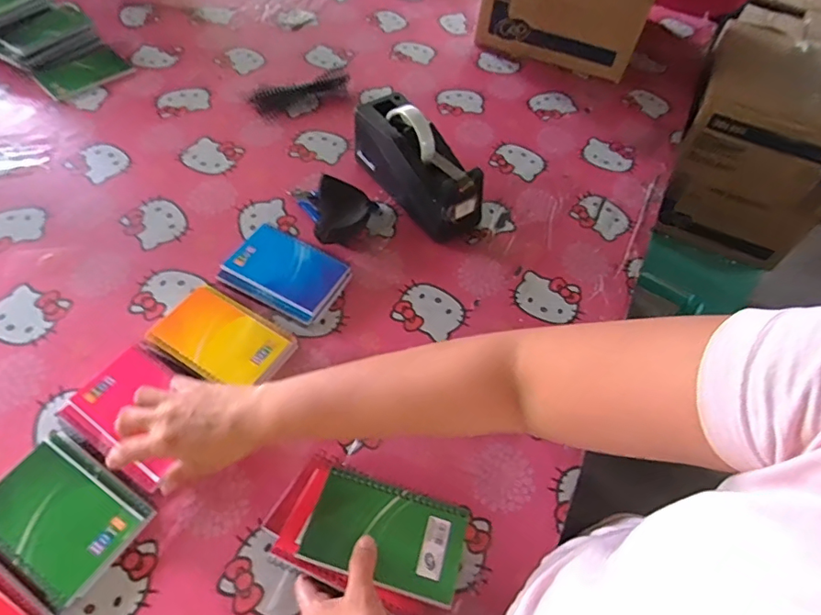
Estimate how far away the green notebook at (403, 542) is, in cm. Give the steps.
Edge pixels: (296, 506), (462, 561)
True size ≈ 15.1 cm
Apparent size = √((462 - 296)² + (561 - 506)²) = 175 px
Focal length ≈ 520 px
Depth = focal length × true size / apparent size = 520 × 15.1 / 175 = 44.9 cm
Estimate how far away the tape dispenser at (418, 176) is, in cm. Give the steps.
Edge pixels: (357, 106), (477, 226)
True size ≈ 22.4 cm
Apparent size = √((477 - 357)² + (226 - 106)²) = 170 px
Depth = focal length × true size / apparent size = 520 × 22.4 / 170 = 68.5 cm
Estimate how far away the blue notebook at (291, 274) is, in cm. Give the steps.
Edge pixels: (236, 249), (336, 299)
True size ≈ 13.3 cm
Apparent size = √((336 - 236)² + (299 - 249)²) = 112 px
Depth = focal length × true size / apparent size = 520 × 13.3 / 112 = 61.8 cm
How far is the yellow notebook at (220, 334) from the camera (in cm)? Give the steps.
Edge pixels: (169, 311), (274, 374)
True size ≈ 13.3 cm
Apparent size = √((274 - 169)² + (374 - 311)²) = 122 px
Depth = focal length × true size / apparent size = 520 × 13.3 / 122 = 56.7 cm
